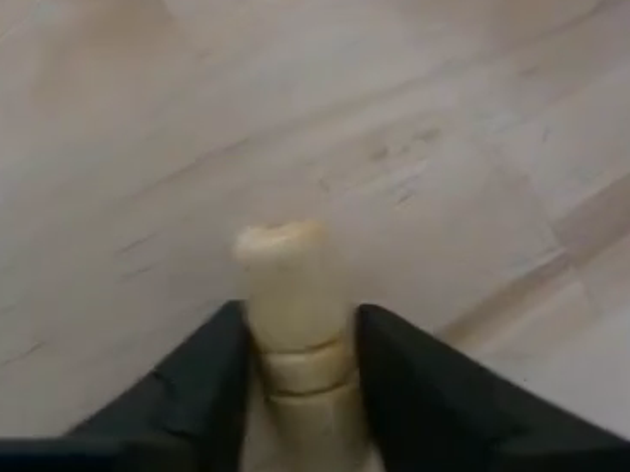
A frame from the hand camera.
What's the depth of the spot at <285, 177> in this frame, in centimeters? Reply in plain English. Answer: The depth of the spot at <285, 177> is 11.2 cm.
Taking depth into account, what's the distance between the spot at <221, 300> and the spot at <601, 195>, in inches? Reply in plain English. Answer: The straight-line distance between the spot at <221, 300> and the spot at <601, 195> is 3.4 in.
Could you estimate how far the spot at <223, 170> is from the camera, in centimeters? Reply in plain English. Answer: The camera is separated from the spot at <223, 170> by 10.9 cm.
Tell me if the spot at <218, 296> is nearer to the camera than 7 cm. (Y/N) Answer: N
